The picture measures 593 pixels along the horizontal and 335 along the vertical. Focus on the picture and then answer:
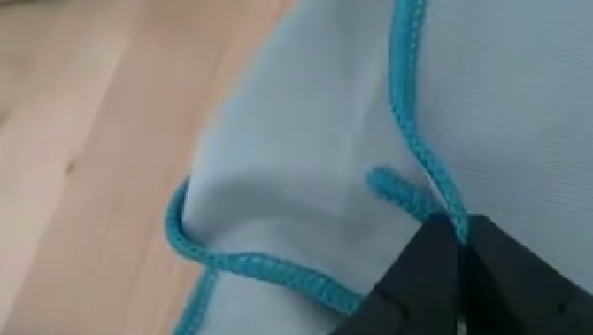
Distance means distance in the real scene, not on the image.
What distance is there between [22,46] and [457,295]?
241mm

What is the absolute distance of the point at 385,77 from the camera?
0.454ft

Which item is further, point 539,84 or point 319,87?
point 319,87

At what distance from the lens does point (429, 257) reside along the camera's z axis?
8.3 centimetres

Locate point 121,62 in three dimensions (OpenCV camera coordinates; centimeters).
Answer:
(-6.3, -3.9, 22.7)

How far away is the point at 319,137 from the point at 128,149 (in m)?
0.091

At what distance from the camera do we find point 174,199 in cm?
16.9

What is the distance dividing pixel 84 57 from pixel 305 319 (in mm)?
152

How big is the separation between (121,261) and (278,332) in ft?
0.234

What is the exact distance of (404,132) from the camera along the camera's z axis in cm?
12.9

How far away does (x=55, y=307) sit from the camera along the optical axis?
20.0cm

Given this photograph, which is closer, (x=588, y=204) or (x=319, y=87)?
(x=588, y=204)

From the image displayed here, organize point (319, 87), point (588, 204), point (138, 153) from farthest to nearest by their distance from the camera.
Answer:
point (138, 153)
point (319, 87)
point (588, 204)

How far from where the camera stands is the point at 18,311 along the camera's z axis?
0.208 meters

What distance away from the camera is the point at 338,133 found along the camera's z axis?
0.460 ft

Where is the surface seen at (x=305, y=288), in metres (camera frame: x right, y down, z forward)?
(0.003, 0.028, 0.135)

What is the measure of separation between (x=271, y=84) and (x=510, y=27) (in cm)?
6.2

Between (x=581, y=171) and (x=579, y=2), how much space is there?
0.132 ft

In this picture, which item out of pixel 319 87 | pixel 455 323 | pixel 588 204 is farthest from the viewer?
pixel 319 87

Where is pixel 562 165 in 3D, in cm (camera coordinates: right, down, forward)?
(5.8, 0.0, 11.8)

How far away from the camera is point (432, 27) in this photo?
13.3cm

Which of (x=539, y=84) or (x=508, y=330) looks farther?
(x=539, y=84)

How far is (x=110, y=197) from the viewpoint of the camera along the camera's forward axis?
0.205m
